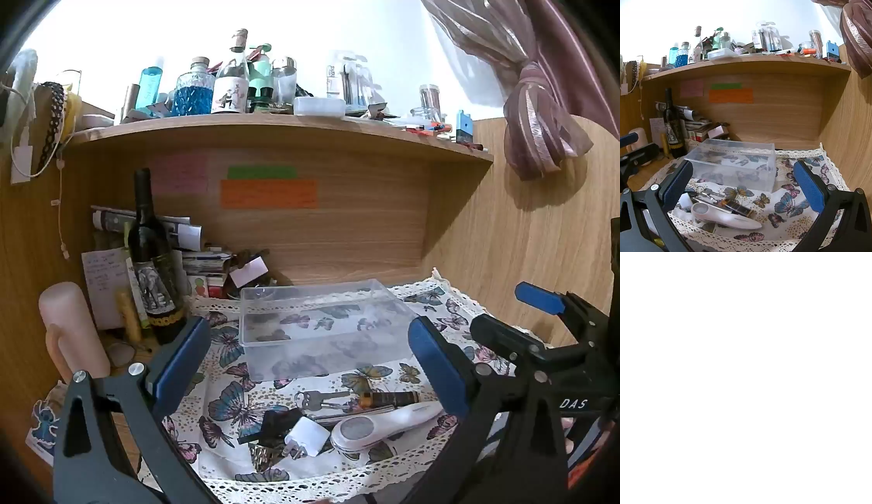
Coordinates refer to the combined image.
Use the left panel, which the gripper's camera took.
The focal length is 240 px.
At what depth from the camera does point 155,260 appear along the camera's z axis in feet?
0.954

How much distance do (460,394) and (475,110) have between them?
63.2 cm

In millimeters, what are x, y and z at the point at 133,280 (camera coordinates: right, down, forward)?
(-298, 50, 317)

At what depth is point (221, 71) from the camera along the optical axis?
0.254 m

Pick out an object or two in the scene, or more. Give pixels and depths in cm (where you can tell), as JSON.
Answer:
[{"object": "clear plastic box", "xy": [322, 326]}, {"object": "dark wine bottle", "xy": [153, 264], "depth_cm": 29.0}, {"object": "white plug adapter", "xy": [306, 436], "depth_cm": 18.1}, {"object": "gold band", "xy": [391, 398]}, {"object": "butterfly cloth", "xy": [240, 391], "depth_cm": 26.0}, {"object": "pink candle", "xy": [72, 330]}]

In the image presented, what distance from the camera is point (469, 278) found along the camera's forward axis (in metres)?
0.453

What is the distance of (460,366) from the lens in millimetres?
63

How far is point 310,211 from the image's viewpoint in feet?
1.718

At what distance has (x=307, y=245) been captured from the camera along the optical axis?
54.5 centimetres

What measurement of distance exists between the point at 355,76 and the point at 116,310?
2.202ft

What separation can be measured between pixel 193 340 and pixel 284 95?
397 mm

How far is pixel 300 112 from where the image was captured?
25.2cm

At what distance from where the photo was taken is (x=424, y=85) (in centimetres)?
43.6

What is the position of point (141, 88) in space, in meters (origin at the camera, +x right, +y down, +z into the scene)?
(-0.294, -0.283, 0.261)

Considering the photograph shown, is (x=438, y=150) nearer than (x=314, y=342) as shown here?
No

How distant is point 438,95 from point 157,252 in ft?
2.267

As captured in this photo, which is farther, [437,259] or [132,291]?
[437,259]

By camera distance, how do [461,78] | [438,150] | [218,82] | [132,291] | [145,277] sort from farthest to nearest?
[461,78], [438,150], [132,291], [145,277], [218,82]
